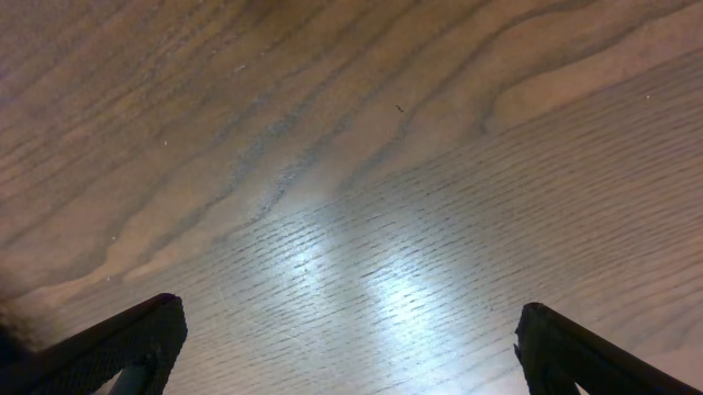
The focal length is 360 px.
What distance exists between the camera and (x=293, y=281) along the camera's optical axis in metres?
0.211

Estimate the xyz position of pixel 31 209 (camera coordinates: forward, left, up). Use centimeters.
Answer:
(19.8, 17.8, -0.7)

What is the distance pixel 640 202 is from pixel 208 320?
25.6cm

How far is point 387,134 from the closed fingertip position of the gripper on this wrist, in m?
0.104

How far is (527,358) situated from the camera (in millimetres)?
91

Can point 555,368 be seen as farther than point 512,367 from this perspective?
No

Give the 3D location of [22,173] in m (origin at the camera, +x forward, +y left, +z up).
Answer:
(0.189, 0.175, 0.012)

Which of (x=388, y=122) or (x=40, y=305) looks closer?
(x=388, y=122)

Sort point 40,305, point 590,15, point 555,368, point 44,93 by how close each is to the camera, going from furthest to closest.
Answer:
1. point 40,305
2. point 44,93
3. point 590,15
4. point 555,368

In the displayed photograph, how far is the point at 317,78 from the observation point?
0.541 feet

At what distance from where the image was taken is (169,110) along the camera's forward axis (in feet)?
0.568

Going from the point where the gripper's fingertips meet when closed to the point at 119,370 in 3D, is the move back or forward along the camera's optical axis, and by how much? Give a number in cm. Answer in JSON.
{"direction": "back", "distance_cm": 2.4}

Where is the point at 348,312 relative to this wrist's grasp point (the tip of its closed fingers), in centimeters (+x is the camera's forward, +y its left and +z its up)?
(12.4, 0.0, -3.6)

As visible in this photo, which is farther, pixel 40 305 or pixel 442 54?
pixel 40 305

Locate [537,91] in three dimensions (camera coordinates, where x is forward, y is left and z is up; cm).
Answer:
(16.4, -8.8, 4.8)

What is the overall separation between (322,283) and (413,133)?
102 mm

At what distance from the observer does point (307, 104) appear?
17.0 centimetres

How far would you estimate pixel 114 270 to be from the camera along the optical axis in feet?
0.696

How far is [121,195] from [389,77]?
6.10 inches

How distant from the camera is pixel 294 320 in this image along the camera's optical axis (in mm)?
223

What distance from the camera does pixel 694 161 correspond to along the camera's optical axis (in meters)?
0.174

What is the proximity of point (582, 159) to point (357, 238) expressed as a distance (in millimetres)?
121

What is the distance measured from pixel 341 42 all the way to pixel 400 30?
0.087ft

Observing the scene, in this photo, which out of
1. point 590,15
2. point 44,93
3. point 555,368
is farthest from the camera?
point 44,93

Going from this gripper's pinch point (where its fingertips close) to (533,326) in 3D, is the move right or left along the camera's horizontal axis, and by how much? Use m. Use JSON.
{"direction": "right", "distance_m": 0.046}

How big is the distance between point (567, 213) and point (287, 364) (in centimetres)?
19.5

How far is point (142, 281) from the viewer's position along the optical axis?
8.45 inches
